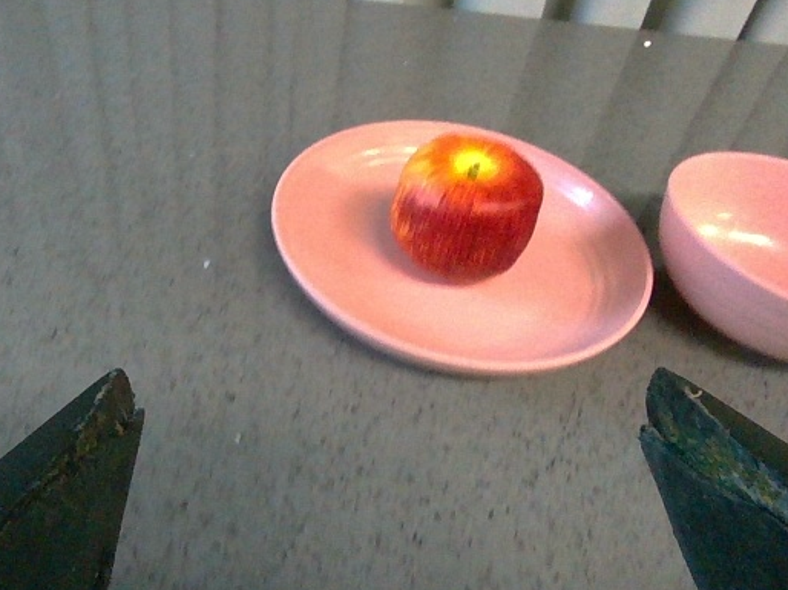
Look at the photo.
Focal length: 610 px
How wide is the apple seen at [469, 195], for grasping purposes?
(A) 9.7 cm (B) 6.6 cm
(B) 6.6 cm
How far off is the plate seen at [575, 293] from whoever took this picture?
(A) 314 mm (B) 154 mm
(A) 314 mm
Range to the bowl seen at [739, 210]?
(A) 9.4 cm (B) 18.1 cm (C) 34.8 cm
(C) 34.8 cm
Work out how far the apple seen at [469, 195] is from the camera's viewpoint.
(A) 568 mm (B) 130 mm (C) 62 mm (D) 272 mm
(D) 272 mm
